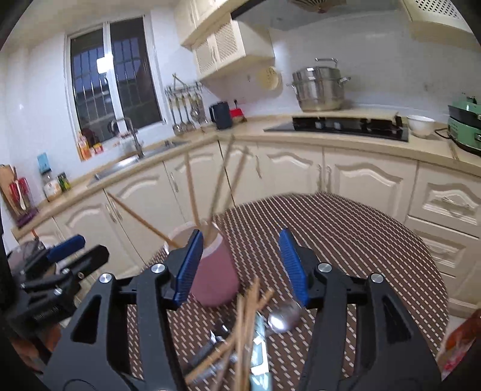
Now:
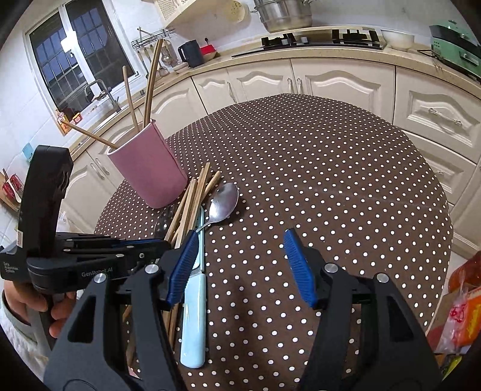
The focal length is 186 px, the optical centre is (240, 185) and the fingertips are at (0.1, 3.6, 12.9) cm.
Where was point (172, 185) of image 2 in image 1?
[227, 289]
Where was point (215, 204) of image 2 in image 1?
[278, 319]
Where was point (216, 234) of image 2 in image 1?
[277, 341]
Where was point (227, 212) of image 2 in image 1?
[289, 327]
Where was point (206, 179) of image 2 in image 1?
[259, 292]
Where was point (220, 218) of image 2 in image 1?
[284, 331]
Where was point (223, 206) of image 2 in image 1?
[287, 323]
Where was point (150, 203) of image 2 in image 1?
[200, 298]
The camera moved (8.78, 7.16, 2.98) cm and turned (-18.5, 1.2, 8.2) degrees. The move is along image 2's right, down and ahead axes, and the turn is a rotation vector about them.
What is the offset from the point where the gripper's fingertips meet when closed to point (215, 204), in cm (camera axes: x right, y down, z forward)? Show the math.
In image 1: (278, 319)
Lens distortion: too large to triangulate
Depth by eye ≈ 20.2 cm
Right of the camera = (x - centre x) × depth / focal length = (215 - 240) × 20.2 / 186 = -2.7 cm
Down from the camera = (y - centre y) × depth / focal length = (204 - 185) × 20.2 / 186 = 2.1 cm
From the fingertips = (right, down, depth) - fingertips = (-2.7, 2.1, 20.2) - (0.1, 3.6, 12.9) = (-2.8, -1.5, 7.3) cm
Between the fingers? no
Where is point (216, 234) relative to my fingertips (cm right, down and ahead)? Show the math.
In image 1: (277, 341)
Lens distortion: too large to triangulate
Depth by eye ≈ 19.4 cm
Right of the camera = (x - centre x) × depth / focal length = (216 - 240) × 19.4 / 186 = -2.5 cm
Down from the camera = (y - centre y) × depth / focal length = (234 - 185) × 19.4 / 186 = 5.1 cm
From the fingertips = (right, down, depth) - fingertips = (-2.5, 5.1, 19.4) - (0.1, 3.6, 12.9) = (-2.6, 1.5, 6.5) cm
Between the fingers? no
